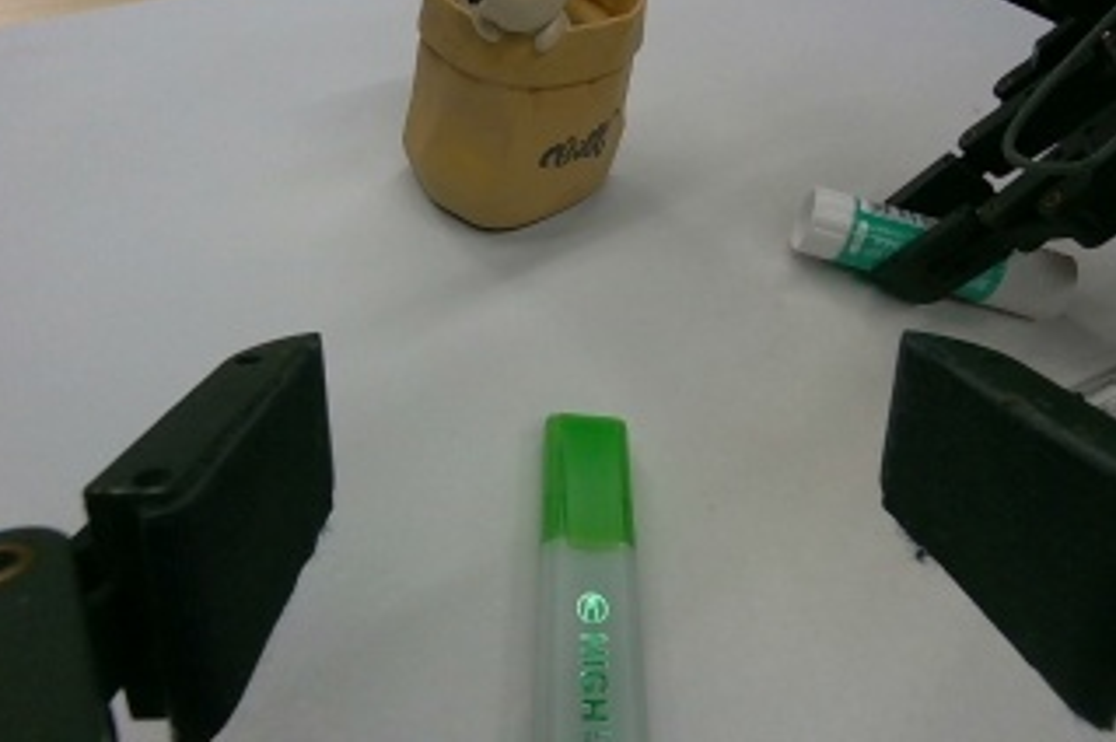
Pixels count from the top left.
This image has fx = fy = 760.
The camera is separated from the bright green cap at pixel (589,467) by 0.204m.
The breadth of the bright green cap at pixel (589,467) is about 0.022m.
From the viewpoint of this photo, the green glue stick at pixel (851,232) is 0.277m away.
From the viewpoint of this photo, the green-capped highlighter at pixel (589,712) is 0.162m away.
